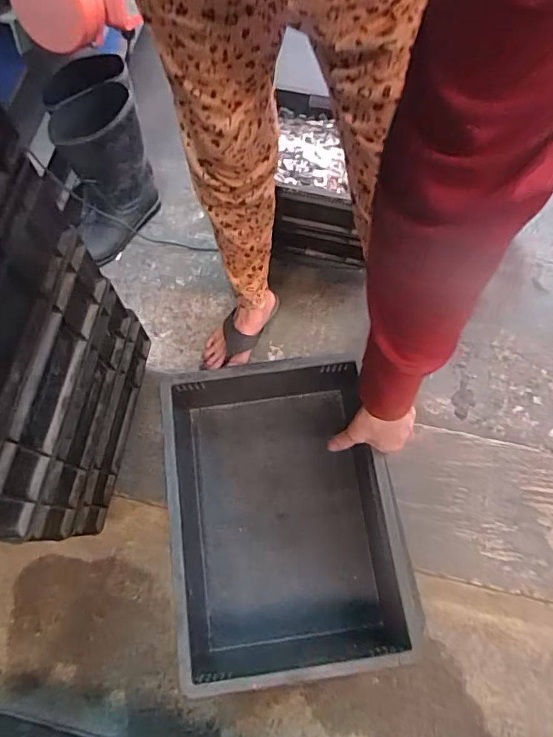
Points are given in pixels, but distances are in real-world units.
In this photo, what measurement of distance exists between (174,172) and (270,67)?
2.148 feet

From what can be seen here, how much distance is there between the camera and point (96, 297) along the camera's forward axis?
0.620 metres

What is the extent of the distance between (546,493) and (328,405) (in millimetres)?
388

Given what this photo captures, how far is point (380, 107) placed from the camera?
491 mm

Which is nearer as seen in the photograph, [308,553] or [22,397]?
[22,397]

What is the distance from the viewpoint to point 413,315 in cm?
38.1

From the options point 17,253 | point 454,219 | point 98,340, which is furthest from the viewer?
point 98,340

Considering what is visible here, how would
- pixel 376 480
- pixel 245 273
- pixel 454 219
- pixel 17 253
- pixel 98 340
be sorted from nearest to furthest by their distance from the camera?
pixel 454 219, pixel 17 253, pixel 376 480, pixel 98 340, pixel 245 273

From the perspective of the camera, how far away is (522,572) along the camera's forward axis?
0.721 metres

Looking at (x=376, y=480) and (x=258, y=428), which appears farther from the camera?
(x=258, y=428)

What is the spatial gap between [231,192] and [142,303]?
1.499 ft

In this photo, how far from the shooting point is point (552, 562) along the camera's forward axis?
724 millimetres

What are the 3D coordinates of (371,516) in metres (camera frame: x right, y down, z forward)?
(0.124, 0.193, 0.634)

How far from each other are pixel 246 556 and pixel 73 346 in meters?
0.341

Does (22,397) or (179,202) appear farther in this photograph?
(179,202)

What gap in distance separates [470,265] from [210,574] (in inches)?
19.25

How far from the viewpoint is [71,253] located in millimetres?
535

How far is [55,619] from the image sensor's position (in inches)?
29.97

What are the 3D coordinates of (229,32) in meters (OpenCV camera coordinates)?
(-0.049, -0.351, 0.508)

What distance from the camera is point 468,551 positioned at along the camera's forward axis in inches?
28.87

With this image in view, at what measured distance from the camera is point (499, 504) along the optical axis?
2.458 ft

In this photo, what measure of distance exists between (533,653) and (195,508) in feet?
1.842

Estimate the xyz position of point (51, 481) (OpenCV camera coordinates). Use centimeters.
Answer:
(-25.9, 13.0, 56.1)
